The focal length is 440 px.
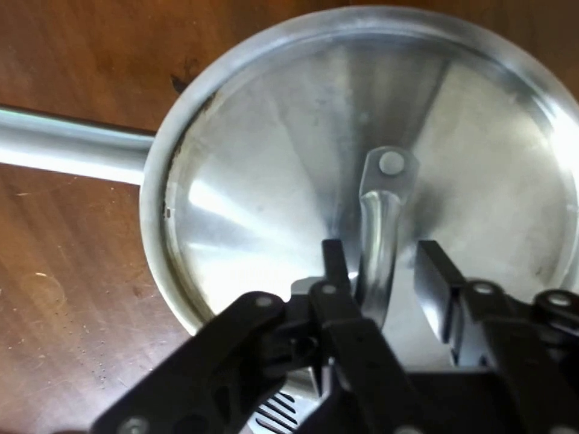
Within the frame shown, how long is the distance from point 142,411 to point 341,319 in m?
0.05

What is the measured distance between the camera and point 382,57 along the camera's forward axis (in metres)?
0.15

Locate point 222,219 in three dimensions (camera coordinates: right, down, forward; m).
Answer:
(-0.028, 0.001, 0.184)

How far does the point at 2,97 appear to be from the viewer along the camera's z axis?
27.1cm

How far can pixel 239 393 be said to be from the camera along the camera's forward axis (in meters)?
0.10

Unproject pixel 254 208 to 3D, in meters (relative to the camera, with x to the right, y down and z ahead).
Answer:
(-0.014, -0.003, 0.180)

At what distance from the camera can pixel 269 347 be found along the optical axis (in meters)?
0.11

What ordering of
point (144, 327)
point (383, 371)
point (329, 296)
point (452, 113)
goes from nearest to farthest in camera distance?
point (383, 371) → point (329, 296) → point (452, 113) → point (144, 327)

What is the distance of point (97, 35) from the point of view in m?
0.25

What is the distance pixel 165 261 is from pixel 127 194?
11.3 centimetres

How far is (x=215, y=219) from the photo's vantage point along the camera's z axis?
18.5 centimetres

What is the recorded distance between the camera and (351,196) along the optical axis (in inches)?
6.73

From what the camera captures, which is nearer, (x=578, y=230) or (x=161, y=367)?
(x=161, y=367)

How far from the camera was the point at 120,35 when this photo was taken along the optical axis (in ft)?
0.82

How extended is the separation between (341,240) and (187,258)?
6.8 cm

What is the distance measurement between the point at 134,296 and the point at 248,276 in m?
0.17

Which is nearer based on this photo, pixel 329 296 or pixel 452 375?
pixel 452 375

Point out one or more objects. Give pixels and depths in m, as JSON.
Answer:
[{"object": "silver pot lid", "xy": [485, 145], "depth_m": 0.164}]
